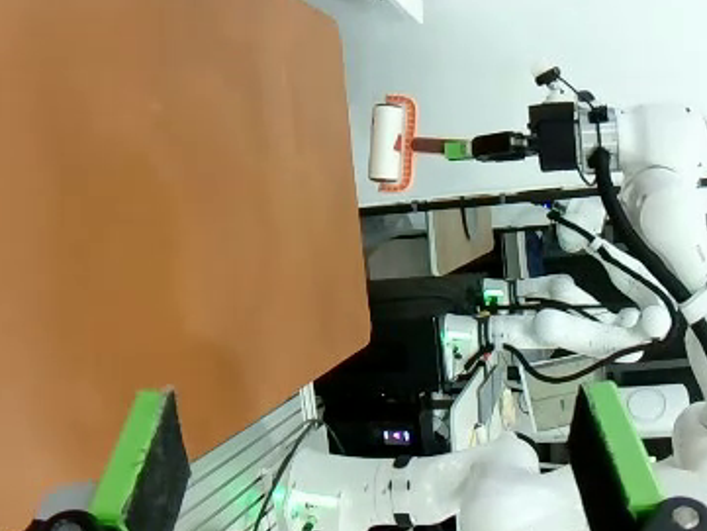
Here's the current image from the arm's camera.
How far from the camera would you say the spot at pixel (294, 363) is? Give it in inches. The depth is 38.3 in.
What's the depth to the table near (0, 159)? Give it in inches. About 19.2 in from the camera.
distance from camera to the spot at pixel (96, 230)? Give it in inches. Maybe 23.6 in.
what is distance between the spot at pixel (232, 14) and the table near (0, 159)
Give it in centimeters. Best guess: 45.0 cm.
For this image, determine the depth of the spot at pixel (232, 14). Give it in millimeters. 852 mm, roughly.
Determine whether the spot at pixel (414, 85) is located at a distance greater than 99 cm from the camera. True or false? true
